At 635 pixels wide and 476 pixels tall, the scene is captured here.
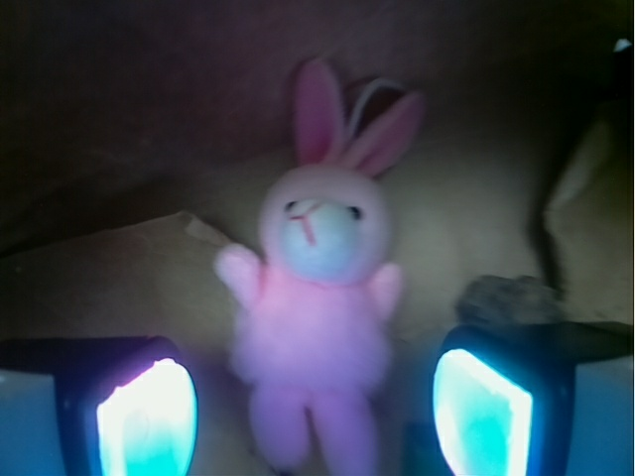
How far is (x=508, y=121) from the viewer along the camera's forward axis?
107mm

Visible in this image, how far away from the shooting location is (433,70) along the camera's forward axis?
10.0 cm

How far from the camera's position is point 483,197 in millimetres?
109

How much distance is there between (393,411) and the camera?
0.337 ft

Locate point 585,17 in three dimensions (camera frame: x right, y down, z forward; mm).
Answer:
(90, -72, 89)

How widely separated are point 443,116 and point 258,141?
6.3cm

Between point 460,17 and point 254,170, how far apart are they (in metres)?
0.08

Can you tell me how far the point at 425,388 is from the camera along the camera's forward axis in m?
0.10

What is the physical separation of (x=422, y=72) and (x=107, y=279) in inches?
4.70

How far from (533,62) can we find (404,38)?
0.05m

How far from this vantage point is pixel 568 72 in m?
0.10

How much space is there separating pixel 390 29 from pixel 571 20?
6.2 cm

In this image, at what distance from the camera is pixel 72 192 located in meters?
0.10

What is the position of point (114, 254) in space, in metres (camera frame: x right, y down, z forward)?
(-0.060, 0.004, 0.103)

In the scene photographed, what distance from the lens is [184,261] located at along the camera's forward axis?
103mm

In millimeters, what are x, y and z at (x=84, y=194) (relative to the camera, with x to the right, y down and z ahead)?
(-68, -15, 99)

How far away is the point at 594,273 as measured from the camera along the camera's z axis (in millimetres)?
100

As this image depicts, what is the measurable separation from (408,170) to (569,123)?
0.196ft
